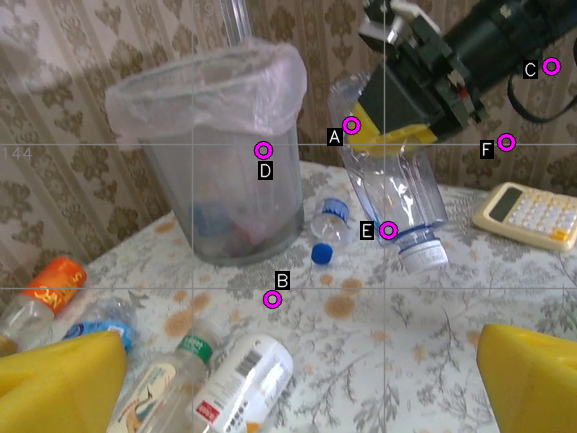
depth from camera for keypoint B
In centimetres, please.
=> About 49 cm from the camera.
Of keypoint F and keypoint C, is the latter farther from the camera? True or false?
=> false
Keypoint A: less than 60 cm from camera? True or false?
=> true
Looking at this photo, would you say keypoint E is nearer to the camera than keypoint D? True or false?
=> true
